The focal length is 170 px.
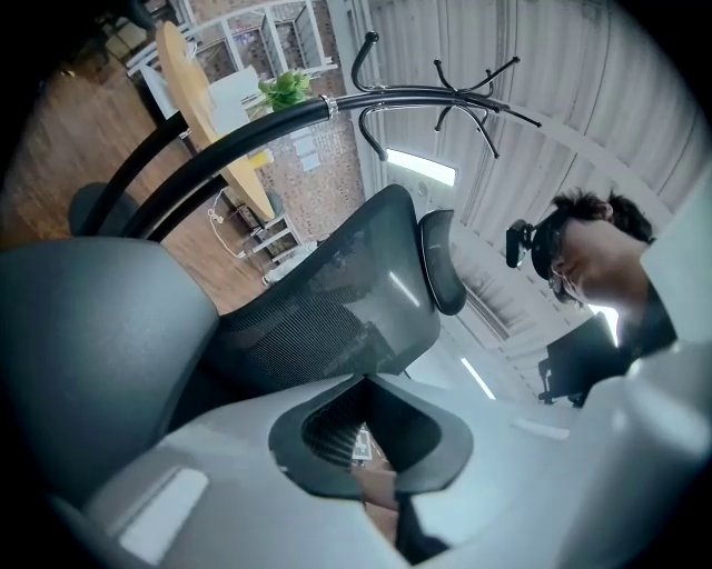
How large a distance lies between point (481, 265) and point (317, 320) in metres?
2.68

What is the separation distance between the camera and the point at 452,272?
1.625 ft

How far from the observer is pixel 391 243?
1.099 feet

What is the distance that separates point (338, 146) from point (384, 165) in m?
0.87

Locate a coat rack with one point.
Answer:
(445, 89)

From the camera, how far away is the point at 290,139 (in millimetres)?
1983

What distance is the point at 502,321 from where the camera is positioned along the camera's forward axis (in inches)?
93.47

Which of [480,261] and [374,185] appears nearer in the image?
[480,261]

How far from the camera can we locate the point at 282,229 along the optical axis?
285.2cm

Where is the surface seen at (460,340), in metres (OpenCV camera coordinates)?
(2.296, 1.246, 3.427)

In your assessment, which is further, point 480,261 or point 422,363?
point 422,363

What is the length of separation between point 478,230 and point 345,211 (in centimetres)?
259.5

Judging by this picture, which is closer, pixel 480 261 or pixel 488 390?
pixel 480 261

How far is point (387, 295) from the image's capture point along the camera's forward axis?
14.49 inches

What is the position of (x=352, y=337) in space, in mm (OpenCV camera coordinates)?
(-17, 106, 341)

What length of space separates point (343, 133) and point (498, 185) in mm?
2543

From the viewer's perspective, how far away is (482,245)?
82.10 inches

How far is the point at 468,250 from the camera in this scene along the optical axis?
2267 mm
